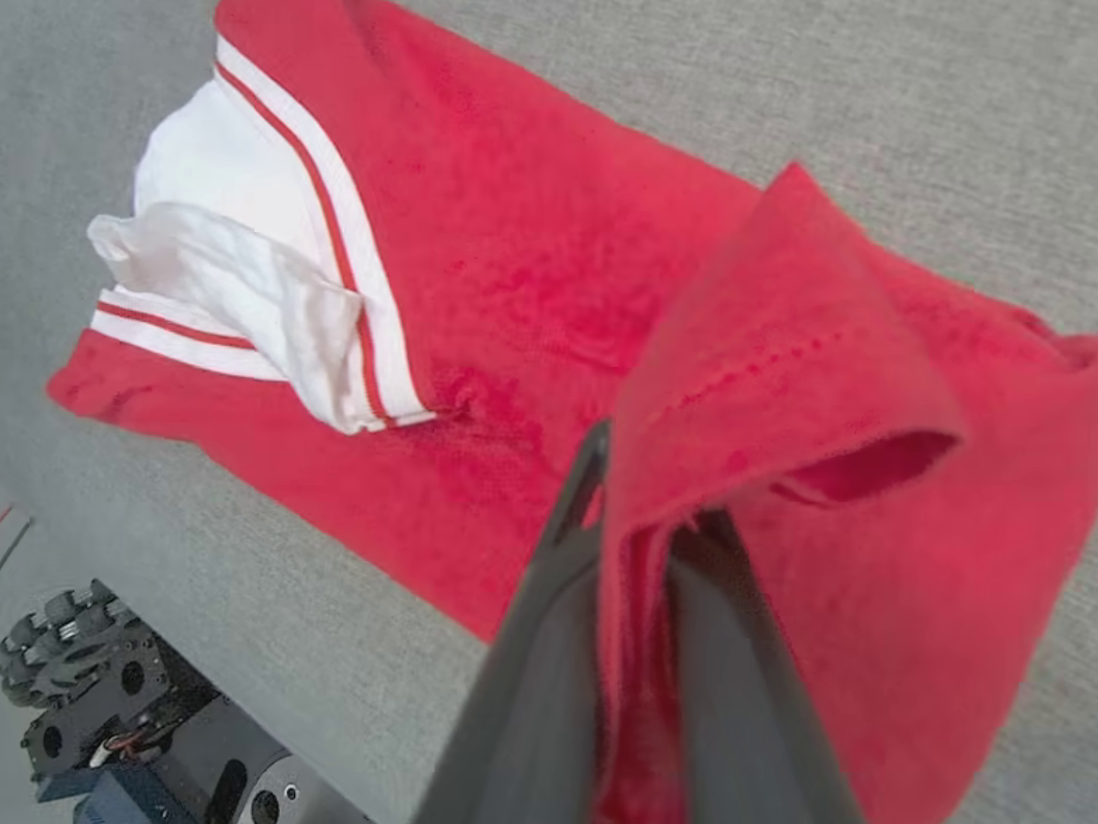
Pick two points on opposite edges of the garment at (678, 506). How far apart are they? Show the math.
Physical size ≈ 27.5 cm
Opposite edges: (131, 218), (1017, 684)
Size in the image = √((1017 - 131)² + (684 - 218)²) = 1001 px
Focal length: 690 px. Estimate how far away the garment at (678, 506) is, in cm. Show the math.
Distance = focal length · physical size / size in the image = 690 · 27.5 / 1001 = 19.0 cm
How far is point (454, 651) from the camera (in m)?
0.21
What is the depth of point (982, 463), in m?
0.15
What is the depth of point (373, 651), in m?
0.22
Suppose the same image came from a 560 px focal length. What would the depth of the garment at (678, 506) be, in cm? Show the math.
Distance = focal length · physical size / size in the image = 560 · 27.5 / 1001 = 15.4 cm
